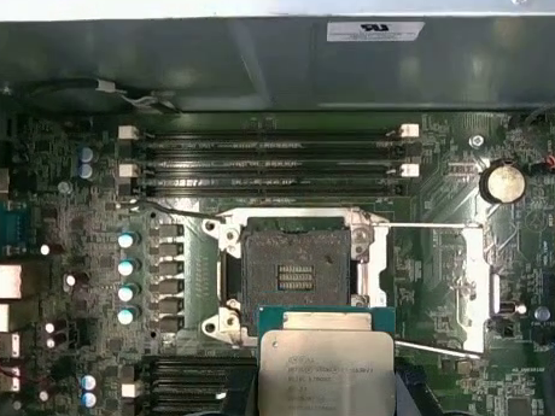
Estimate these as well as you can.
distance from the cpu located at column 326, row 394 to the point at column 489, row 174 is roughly 161 mm
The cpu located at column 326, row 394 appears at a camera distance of 152 mm.
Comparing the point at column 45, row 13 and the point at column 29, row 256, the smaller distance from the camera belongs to the point at column 45, row 13.
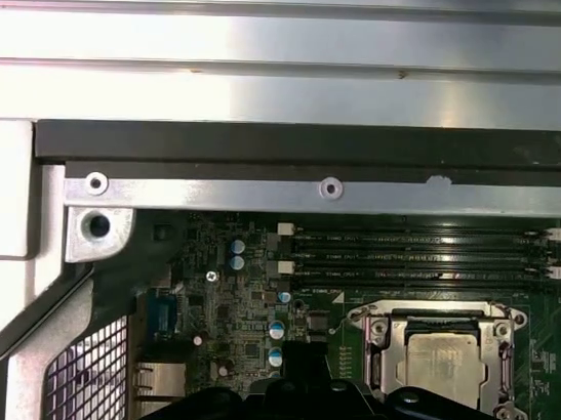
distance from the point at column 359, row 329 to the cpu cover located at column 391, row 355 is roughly 22 mm
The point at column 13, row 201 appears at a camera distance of 85 mm.
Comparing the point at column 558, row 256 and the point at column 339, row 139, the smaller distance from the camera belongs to the point at column 339, row 139.
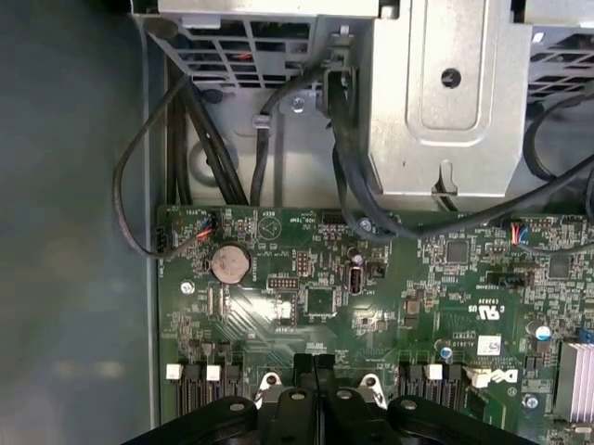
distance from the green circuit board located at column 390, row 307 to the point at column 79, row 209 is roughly 157 mm
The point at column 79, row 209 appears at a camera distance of 129 mm.
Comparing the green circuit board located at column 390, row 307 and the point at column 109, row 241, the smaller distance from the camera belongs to the point at column 109, row 241.
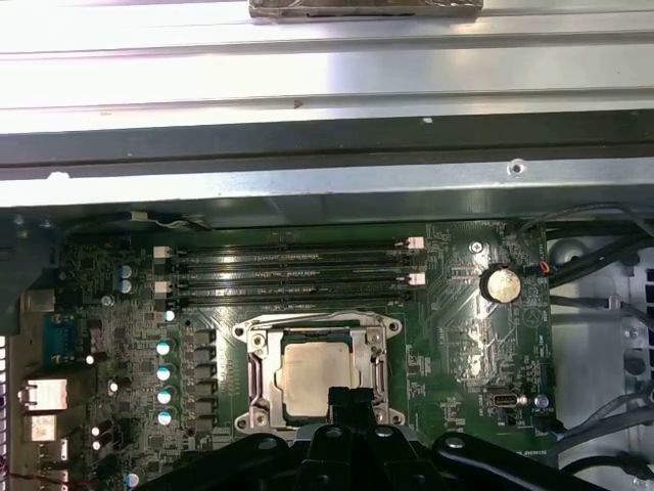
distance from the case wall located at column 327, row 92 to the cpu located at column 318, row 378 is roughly 190 mm
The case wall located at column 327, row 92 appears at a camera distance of 282 mm.
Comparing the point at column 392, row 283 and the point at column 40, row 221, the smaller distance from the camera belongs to the point at column 40, row 221.
